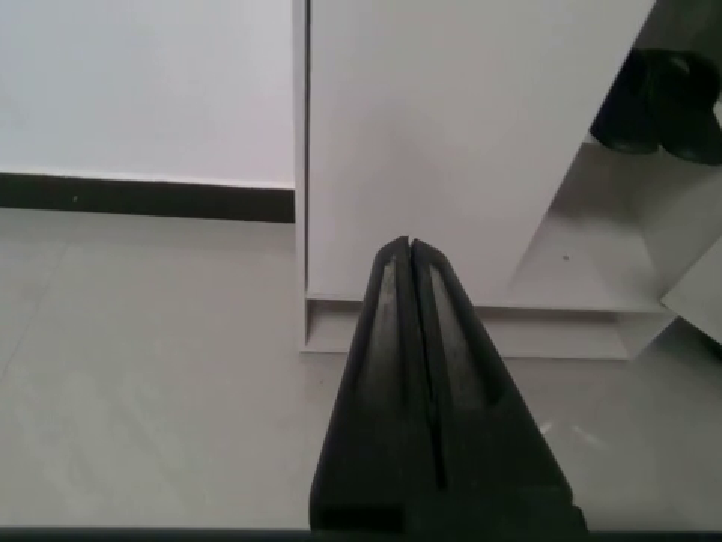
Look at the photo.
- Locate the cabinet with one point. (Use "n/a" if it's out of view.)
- (462,122)
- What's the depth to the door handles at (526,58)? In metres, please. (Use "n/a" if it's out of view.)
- n/a
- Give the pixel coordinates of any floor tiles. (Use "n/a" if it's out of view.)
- (69,362)
